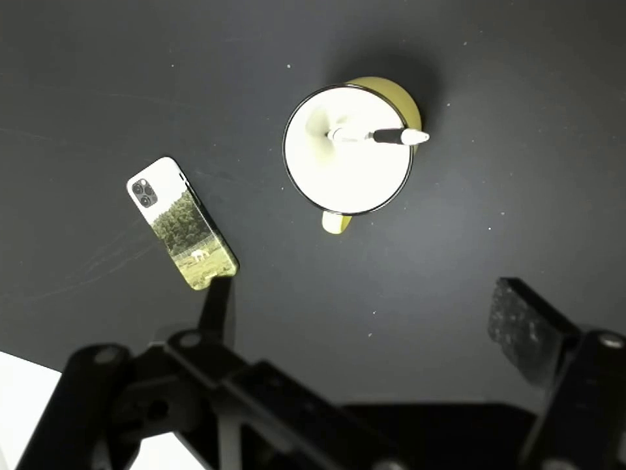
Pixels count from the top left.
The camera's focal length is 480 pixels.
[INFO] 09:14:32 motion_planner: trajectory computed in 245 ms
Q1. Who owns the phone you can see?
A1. I can't tell from the photo who owns it.

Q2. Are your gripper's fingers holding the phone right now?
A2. No, the phone is lying on the dark surface.

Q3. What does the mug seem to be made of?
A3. Possibly enamelled metal

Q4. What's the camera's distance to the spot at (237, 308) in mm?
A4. 566 millimeters

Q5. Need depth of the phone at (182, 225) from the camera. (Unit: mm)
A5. 530 millimeters

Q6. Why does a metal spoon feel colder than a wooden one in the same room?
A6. Metal conducts heat away from your hand faster than wood does.

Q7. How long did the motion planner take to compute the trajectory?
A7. It took 245 ms.

